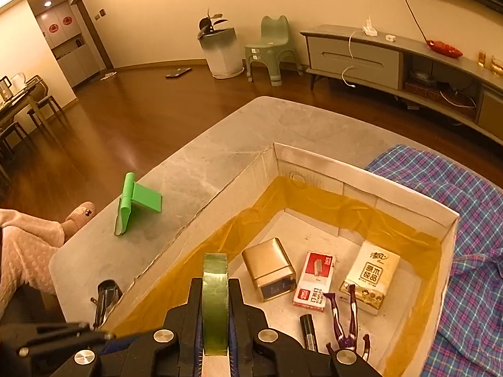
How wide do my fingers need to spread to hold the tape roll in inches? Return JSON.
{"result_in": 0.4}
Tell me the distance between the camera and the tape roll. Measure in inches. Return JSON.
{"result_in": 4.0}
